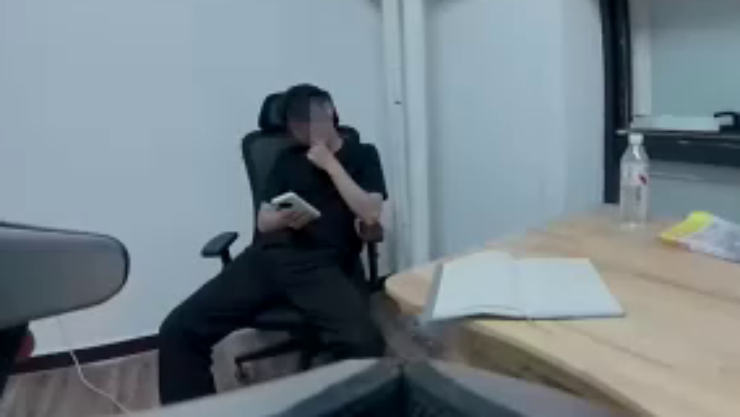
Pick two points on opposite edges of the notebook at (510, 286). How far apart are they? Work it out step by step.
Physical size ≈ 30.3 cm
Edges: (433, 288), (605, 285)
Apparent size = √((605 - 433)² + (288 - 285)²) = 172 px
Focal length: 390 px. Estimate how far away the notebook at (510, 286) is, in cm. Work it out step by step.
Distance = focal length × physical size / apparent size = 390 × 30.3 / 172 = 68.7 cm
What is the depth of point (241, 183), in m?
1.834
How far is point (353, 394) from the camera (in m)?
0.087
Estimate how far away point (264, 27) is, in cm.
182.0
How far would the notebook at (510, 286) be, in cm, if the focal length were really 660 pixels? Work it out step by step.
Distance = focal length × physical size / apparent size = 660 × 30.3 / 172 = 116.3 cm
